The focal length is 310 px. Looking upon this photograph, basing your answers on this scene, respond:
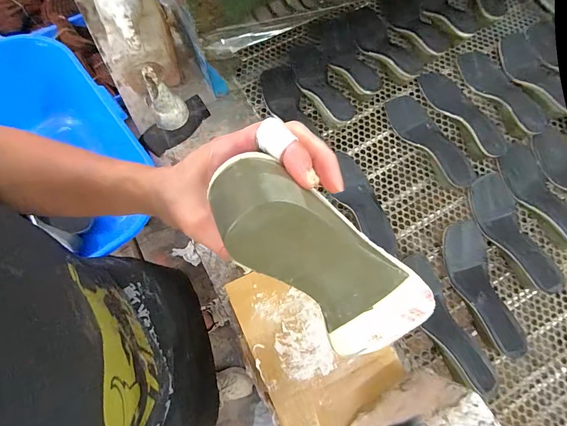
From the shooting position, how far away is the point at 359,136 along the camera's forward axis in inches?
26.40

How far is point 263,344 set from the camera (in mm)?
466

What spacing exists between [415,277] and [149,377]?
0.285 m

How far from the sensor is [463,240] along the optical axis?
609 mm

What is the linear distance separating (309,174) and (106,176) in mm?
167

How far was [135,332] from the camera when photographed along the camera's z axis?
0.340m

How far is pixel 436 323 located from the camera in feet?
1.801

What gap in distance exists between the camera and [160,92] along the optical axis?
0.558m

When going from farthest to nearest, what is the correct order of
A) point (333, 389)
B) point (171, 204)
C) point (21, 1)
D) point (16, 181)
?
1. point (21, 1)
2. point (333, 389)
3. point (16, 181)
4. point (171, 204)

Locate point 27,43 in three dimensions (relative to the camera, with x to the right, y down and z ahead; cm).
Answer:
(-53.5, -35.2, 61.0)

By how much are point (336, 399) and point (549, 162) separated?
24.60 inches

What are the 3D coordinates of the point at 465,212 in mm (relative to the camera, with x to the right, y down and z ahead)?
(357, -1, 626)

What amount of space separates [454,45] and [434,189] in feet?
1.206

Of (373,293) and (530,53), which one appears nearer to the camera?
(373,293)

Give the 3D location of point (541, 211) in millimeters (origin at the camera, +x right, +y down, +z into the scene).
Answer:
(492, -4, 615)

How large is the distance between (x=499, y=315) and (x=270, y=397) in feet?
1.335

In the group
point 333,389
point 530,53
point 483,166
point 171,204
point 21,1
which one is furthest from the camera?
point 21,1

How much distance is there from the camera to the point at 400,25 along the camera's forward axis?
2.471 ft

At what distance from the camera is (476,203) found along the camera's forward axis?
0.632 m

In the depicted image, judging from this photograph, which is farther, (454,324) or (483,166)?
(483,166)

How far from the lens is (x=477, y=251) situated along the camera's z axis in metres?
0.605

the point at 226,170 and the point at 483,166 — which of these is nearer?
the point at 226,170

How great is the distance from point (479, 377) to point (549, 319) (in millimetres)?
200
